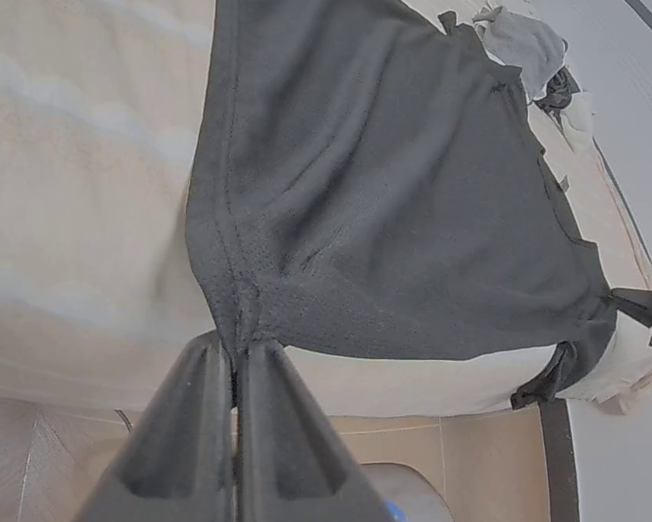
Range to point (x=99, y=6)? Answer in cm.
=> approx. 14.6 centimetres
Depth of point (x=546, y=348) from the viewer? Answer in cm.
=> approx. 38.4 centimetres
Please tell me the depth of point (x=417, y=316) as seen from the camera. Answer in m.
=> approx. 0.238 metres
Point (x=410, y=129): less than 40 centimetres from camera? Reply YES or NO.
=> YES
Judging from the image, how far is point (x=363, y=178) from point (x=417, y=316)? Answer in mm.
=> approx. 86 millimetres
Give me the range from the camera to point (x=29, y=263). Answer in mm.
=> approx. 114 millimetres
